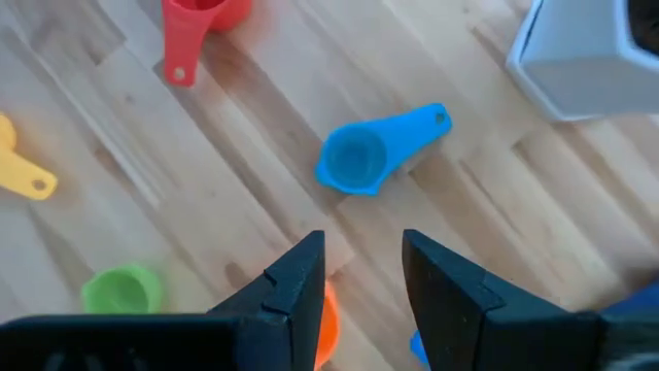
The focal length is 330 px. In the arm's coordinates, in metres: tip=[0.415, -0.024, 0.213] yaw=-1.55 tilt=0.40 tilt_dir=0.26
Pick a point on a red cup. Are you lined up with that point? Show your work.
Red cup: pixel (193, 17)
Spot straight below the gripper: (368, 213)
Offset right in the picture ≈ -0.152 m
Offset up in the picture ≈ 0.171 m
Picture right, in the arm's axes = (cos(yaw), sin(yaw)) = (cos(-1.55), sin(-1.55)) = (0.021, -1.000)
Picture up, in the arm's axes = (-sin(yaw), cos(yaw)) = (1.000, 0.021)
Move = offset right · picture right + offset up · picture up = -0.152 · (0.021, -1.000) + 0.171 · (1.000, 0.021) = (0.168, 0.156) m
Target = tip + move = (0.415, -0.024) + (0.168, 0.156) = (0.583, 0.132) m
Distance to move = √(0.168² + 0.156²) = 0.229 m
Lined up (within 0.02 m)? 0.229 ≥ 0.02, so no
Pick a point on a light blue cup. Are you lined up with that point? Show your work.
Light blue cup: pixel (369, 147)
Spot straight below the gripper: (368, 213)
Offset right in the picture ≈ 0.000 m
Offset up in the picture ≈ 0.062 m
Picture right, in the arm's axes = (cos(yaw), sin(yaw)) = (cos(-1.55), sin(-1.55)) = (0.021, -1.000)
Picture up, in the arm's axes = (-sin(yaw), cos(yaw)) = (1.000, 0.021)
Move = offset right · picture right + offset up · picture up = 0.000 · (0.021, -1.000) + 0.062 · (1.000, 0.021) = (0.062, 0.001) m
Target = tip + move = (0.415, -0.024) + (0.062, 0.001) = (0.477, -0.023) m
Distance to move = √(0.062² + 0.001²) = 0.062 m
Lined up (within 0.02 m)? 0.062 ≥ 0.02, so no
